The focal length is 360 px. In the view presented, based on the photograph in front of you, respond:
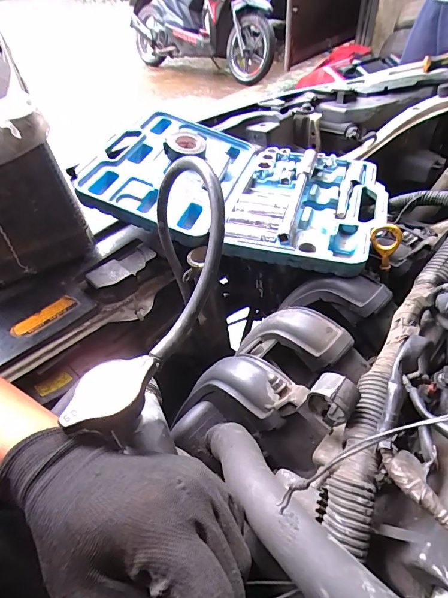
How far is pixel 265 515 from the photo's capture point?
20.8 cm

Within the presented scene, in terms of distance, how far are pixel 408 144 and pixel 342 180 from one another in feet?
0.646

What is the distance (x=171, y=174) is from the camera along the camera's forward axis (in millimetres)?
336

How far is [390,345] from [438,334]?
0.070 metres

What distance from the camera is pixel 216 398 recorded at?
345 millimetres

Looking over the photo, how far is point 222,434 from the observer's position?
29.4 centimetres

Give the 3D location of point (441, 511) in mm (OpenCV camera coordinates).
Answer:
(121, 118, 198)

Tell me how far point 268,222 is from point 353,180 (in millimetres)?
159

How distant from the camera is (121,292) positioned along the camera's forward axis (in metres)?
0.431

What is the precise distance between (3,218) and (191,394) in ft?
0.847

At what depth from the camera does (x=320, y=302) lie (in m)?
0.407

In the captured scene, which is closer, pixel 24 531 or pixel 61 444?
pixel 61 444

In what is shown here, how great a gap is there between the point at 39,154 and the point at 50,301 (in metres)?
0.164

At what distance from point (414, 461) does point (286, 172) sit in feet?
1.352

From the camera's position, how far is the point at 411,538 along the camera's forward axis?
20.9 centimetres

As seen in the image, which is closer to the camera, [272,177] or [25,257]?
[25,257]

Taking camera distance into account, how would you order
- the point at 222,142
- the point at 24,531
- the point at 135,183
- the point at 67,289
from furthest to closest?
the point at 222,142 > the point at 135,183 > the point at 67,289 > the point at 24,531

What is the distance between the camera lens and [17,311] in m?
0.405

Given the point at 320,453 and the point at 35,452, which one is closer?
the point at 35,452

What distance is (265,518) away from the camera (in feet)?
0.681

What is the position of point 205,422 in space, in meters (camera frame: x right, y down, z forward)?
(-0.018, 0.120, 0.345)

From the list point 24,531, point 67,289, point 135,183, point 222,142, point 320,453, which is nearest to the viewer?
point 320,453

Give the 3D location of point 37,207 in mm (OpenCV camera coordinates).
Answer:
(-190, -93, 362)
